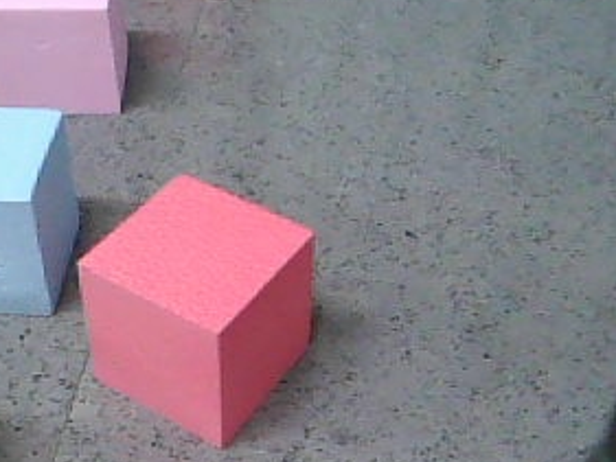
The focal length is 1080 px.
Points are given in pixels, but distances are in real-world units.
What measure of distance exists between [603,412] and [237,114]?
9.16 inches

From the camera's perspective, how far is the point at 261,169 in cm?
50.6

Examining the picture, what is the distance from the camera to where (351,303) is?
0.443m

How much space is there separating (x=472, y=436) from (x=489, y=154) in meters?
0.171

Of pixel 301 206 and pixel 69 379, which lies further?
pixel 301 206

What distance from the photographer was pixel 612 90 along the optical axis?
1.855 feet

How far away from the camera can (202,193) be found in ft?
1.301

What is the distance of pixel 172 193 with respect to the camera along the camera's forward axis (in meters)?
0.396

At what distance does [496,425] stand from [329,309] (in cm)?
8.3

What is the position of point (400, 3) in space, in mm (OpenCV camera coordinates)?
(52, -130, 624)

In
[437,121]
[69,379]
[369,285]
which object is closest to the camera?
[69,379]

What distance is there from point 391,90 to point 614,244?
0.474ft

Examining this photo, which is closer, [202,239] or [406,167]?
[202,239]

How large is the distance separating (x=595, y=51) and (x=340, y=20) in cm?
13.8

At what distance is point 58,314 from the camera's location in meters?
0.433

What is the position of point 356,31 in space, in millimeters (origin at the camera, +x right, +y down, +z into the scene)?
(26, -110, 601)

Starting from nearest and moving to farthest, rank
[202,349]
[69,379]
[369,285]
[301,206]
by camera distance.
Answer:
[202,349] → [69,379] → [369,285] → [301,206]

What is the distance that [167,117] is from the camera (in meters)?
0.534

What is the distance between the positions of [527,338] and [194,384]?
142 mm

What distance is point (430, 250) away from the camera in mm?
469

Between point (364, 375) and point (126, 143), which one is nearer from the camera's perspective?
point (364, 375)

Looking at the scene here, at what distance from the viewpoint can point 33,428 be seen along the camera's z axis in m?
0.390

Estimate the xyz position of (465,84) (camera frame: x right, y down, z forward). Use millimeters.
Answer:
(81, -76, 564)
